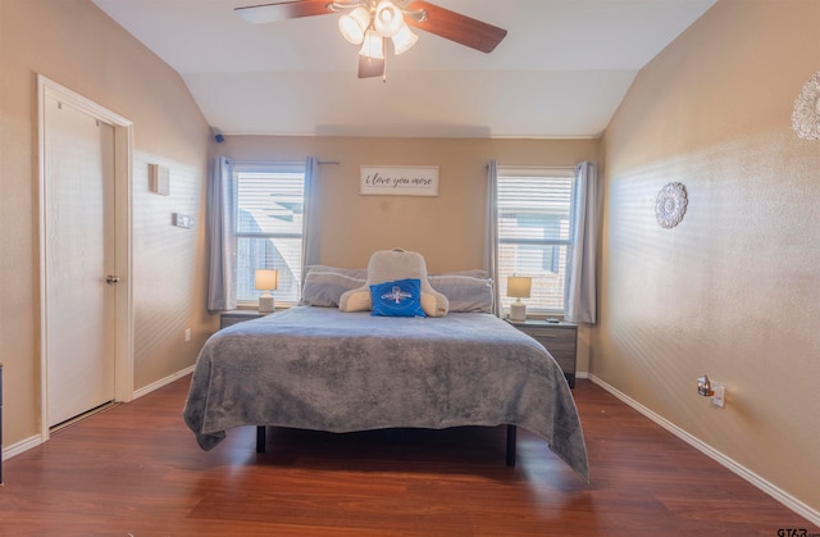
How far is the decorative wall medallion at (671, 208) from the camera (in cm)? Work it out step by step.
Edge pixels: (671, 181), (671, 229)
Actual size ≈ 32.7 cm
Apparent size = 229 − 181 = 48 px
Focal length ≈ 350 px
Distance from the camera = focal length × actual size ÷ apparent size = 350 × 32.7 ÷ 48 = 238.4 cm
